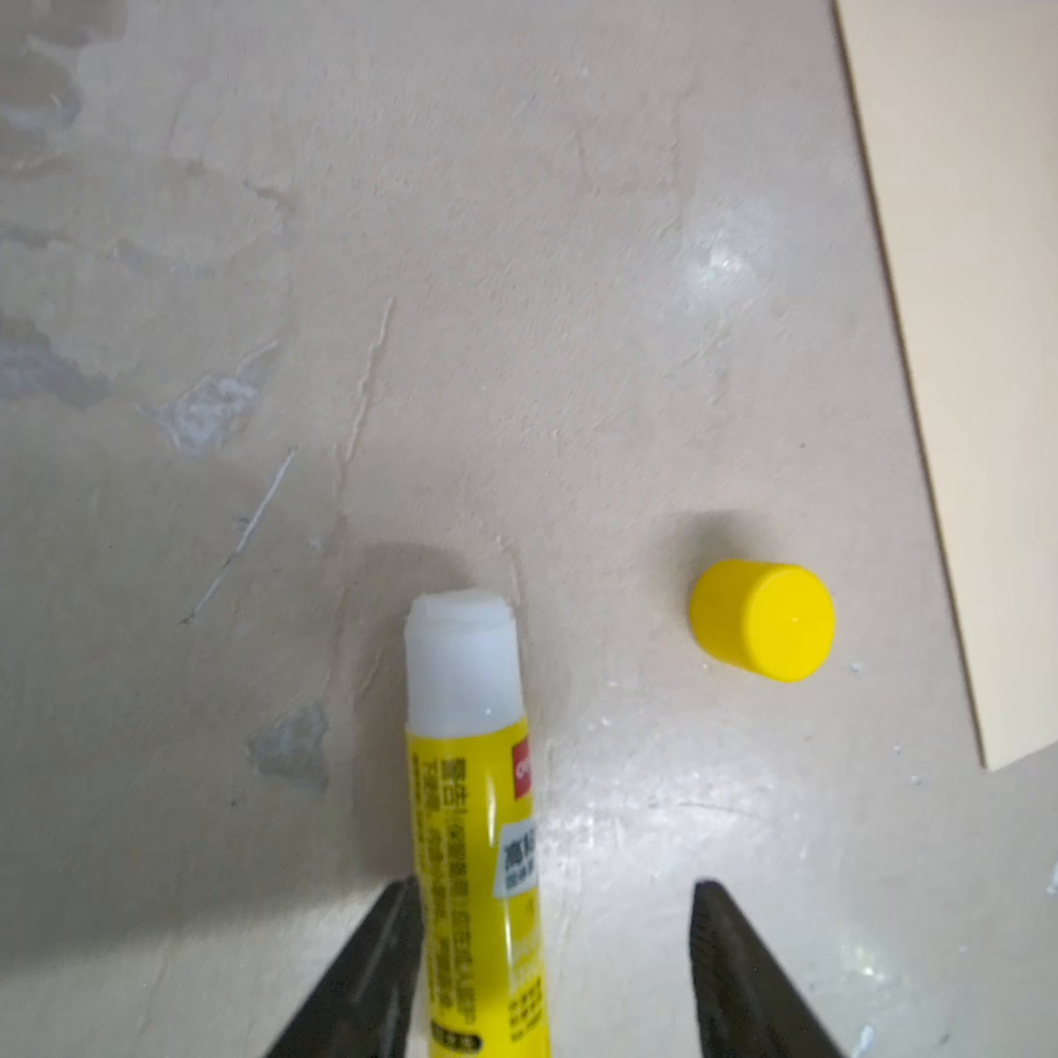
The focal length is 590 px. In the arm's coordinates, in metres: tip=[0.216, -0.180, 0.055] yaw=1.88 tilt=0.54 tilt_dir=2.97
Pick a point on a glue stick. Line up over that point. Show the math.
Glue stick: at (470, 762)
Where the gripper would land: (523, 793)
Gap right in the picture ~ -0.010 m
Gap up in the picture ~ 0.007 m
Picture right, in the arm's axes = (cos(yaw), sin(yaw)) = (cos(1.88), sin(1.88)) = (-0.304, 0.953)
Picture up, in the arm's axes = (-sin(yaw), cos(yaw)) = (-0.953, -0.304)
Move = gap right * picture right + gap up * picture up = -0.010 * (-0.304, 0.953) + 0.007 * (-0.953, -0.304) = (-0.004, -0.012) m
New position = tip + move = (0.216, -0.180) + (-0.004, -0.012) = (0.212, -0.192) m
Length of the move = sqrt((-0.004)**2 + (-0.012)**2) = 0.013 m
Lined up before moving (within 0.02 m)? 0.013 < 0.02, so yes
